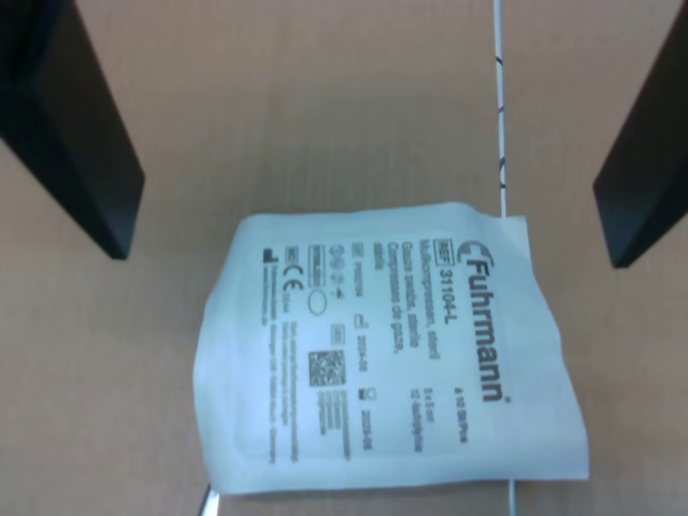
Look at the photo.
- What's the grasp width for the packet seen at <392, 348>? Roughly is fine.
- 88 mm.
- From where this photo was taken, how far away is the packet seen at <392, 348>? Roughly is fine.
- 156 mm.
